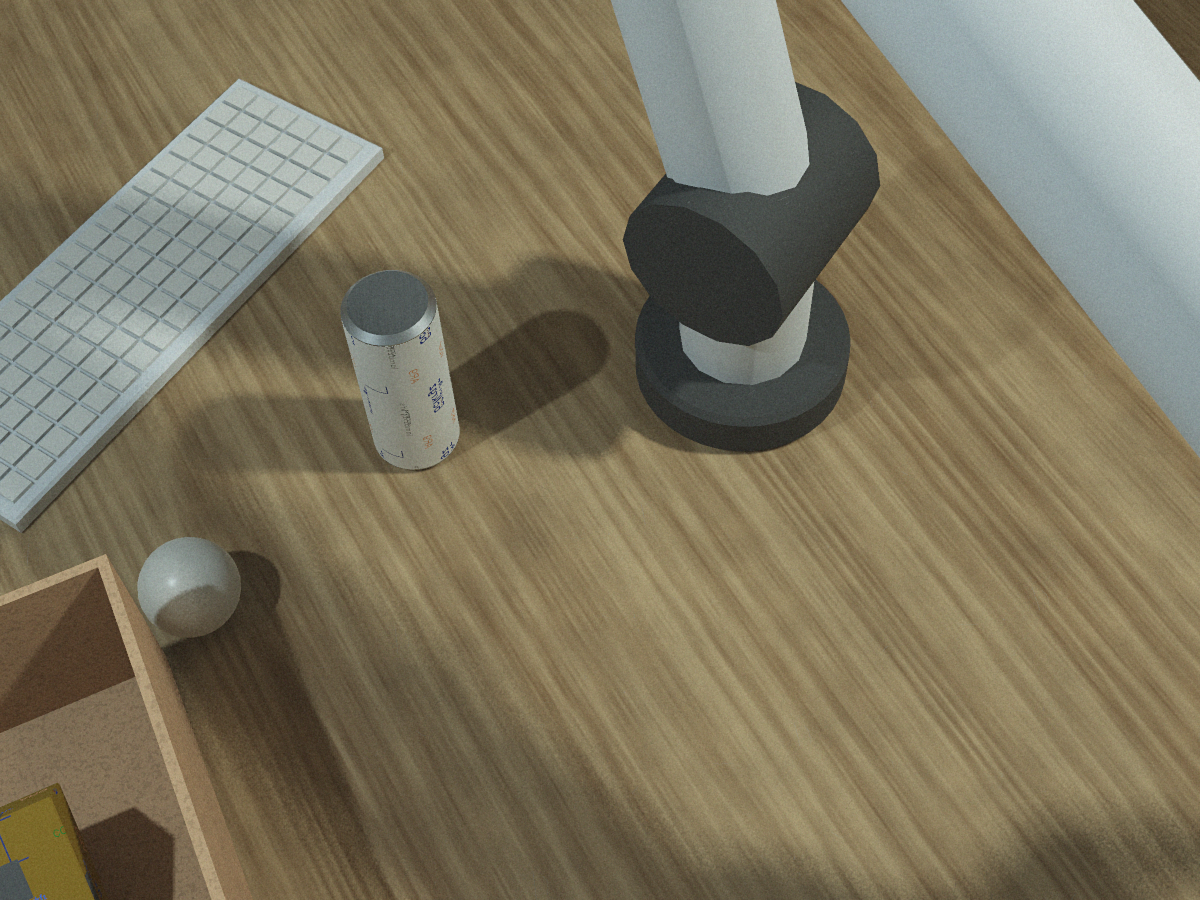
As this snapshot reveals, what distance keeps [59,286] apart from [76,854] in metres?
0.413

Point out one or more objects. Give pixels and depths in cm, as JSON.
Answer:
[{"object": "can", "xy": [401, 368], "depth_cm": 87.5}]

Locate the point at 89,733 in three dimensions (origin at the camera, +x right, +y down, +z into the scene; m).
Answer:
(-0.282, 0.157, 0.874)

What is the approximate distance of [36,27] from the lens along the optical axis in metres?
1.192

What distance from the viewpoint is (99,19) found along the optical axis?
3.920 ft

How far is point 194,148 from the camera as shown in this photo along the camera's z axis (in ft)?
3.595

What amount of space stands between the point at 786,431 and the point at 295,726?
1.098 ft

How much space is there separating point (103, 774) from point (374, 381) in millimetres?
260

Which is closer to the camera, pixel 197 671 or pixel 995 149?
pixel 995 149

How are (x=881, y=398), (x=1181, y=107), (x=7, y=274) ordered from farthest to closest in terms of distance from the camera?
(x=7, y=274), (x=881, y=398), (x=1181, y=107)

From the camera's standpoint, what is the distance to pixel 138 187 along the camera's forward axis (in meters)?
1.077

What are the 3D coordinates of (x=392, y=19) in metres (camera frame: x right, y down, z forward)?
(-0.156, -0.323, 1.186)

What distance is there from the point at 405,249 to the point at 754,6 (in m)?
0.375

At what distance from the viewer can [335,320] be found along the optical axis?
1.031 metres

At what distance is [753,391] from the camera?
0.949 metres

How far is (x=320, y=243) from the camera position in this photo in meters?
1.068

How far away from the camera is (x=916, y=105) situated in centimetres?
112.3

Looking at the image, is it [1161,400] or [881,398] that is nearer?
[1161,400]
